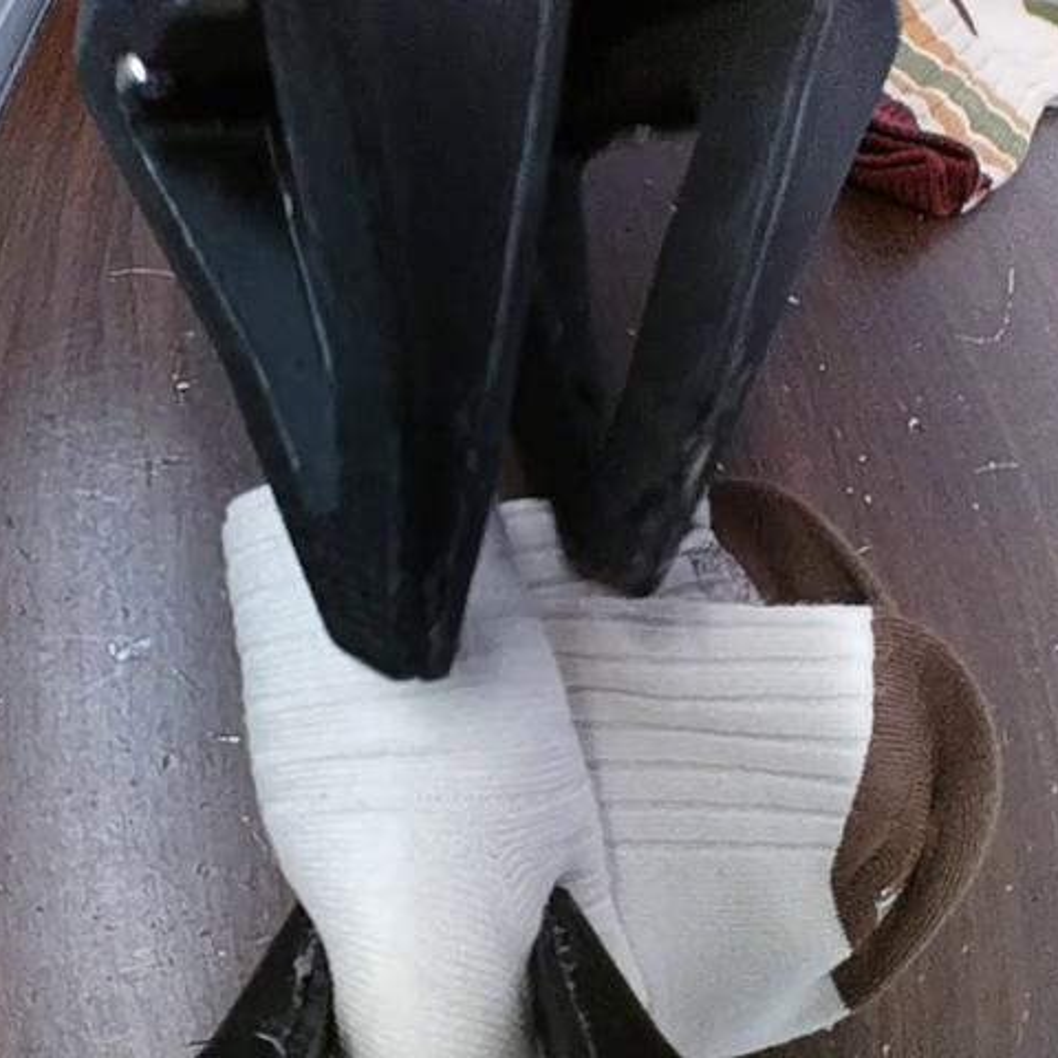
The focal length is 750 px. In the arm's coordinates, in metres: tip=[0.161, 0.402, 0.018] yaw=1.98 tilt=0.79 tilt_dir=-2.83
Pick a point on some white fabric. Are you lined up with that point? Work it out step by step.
White fabric: at (426, 805)
Spot straight below the gripper: (436, 926)
Error right in the picture ≈ -0.004 m
Error up in the picture ≈ 0.017 m
Picture right, in the arm's axes = (cos(yaw), sin(yaw)) = (cos(1.98), sin(1.98)) = (-0.398, 0.917)
Picture up, in the arm's axes = (-sin(yaw), cos(yaw)) = (-0.917, -0.398)
Move = error right · picture right + error up · picture up = -0.004 · (-0.398, 0.917) + 0.017 · (-0.917, -0.398) = (-0.014, -0.010) m
New position = tip + move = (0.161, 0.402) + (-0.014, -0.010) = (0.147, 0.392) m
Length of the move = √((-0.014)² + (-0.010)²) = 0.017 m
Lined up (within 0.02 m)? 0.017 < 0.02, so yes
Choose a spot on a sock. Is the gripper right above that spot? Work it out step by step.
Sock: at (979, 65)
Spot straight below the gripper: (436, 926)
Error right in the picture ≈ 0.229 m
Error up in the picture ≈ 0.261 m
Picture right, in the arm's axes = (cos(yaw), sin(yaw)) = (cos(1.98), sin(1.98)) = (-0.398, 0.917)
Picture up, in the arm's axes = (-sin(yaw), cos(yaw)) = (-0.917, -0.398)
Move = error right · picture right + error up · picture up = 0.229 · (-0.398, 0.917) + 0.261 · (-0.917, -0.398) = (-0.330, 0.106) m
New position = tip + move = (0.161, 0.402) + (-0.330, 0.106) = (-0.169, 0.508) m
Length of the move = √((-0.330)² + 0.106²) = 0.347 m
Lined up (within 0.02 m)? 0.347 ≥ 0.02, so no
